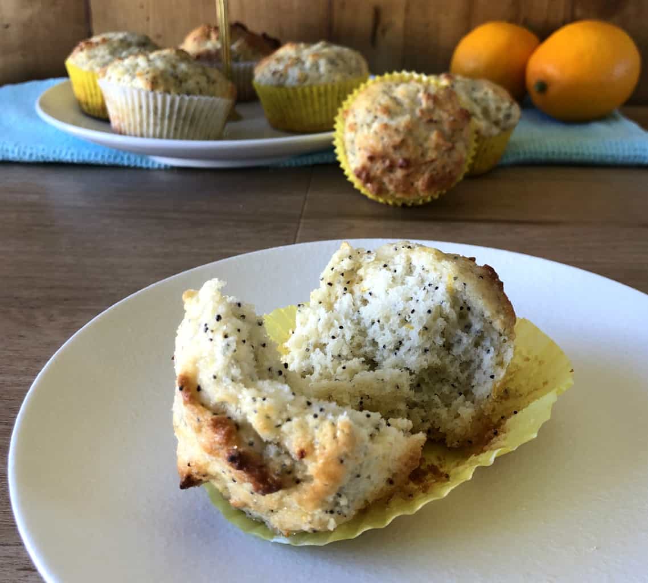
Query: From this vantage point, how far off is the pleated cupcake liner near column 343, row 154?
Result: The camera is 18.4 inches from the pleated cupcake liner near column 343, row 154.
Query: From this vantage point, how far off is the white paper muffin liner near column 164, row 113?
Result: The camera is 19.9 inches from the white paper muffin liner near column 164, row 113.
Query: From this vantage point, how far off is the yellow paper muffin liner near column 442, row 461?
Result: The camera is 12.0 inches from the yellow paper muffin liner near column 442, row 461.
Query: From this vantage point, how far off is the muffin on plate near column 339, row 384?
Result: The camera is 11.5 inches from the muffin on plate near column 339, row 384.
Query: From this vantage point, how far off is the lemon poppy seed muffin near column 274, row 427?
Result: The camera is 10.3 inches from the lemon poppy seed muffin near column 274, row 427.
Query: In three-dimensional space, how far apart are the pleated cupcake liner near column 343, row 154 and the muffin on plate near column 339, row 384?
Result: approx 7.7 inches
